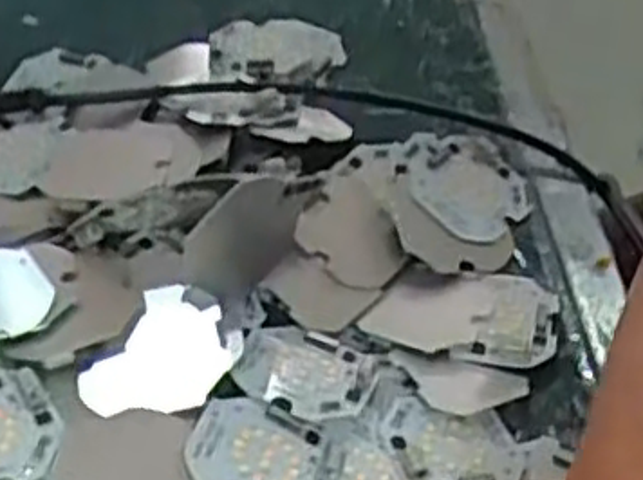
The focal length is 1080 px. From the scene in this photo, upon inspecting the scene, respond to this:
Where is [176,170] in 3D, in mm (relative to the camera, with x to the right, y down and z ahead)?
(-56, -27, 416)

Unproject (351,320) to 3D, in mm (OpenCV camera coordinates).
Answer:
(11, 29, 395)

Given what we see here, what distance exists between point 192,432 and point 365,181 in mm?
150

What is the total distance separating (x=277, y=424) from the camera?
0.346m

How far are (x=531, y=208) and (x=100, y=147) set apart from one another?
175 mm

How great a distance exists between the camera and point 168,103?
456mm

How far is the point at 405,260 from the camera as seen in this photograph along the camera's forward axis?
16.41 inches

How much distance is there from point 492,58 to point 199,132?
0.142 m

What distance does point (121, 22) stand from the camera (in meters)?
0.540

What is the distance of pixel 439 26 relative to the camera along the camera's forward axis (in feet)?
1.680

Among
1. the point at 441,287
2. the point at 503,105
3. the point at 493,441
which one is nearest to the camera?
the point at 493,441

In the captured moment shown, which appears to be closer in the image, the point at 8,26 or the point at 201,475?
the point at 201,475

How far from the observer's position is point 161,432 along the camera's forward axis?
33.1 cm

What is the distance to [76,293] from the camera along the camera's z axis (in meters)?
0.361

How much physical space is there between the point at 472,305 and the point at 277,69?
0.156m

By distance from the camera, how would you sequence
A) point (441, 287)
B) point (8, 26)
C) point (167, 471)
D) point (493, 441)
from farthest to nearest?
point (8, 26)
point (441, 287)
point (493, 441)
point (167, 471)

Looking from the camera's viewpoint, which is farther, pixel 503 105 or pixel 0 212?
pixel 503 105

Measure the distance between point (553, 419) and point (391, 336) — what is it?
0.064m

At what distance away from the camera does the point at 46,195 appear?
40.8cm

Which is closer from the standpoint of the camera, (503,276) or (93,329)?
(93,329)

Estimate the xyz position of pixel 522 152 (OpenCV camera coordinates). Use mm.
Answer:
(84, -37, 447)

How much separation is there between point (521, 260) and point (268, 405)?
0.128m

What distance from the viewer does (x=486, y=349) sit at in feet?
1.271
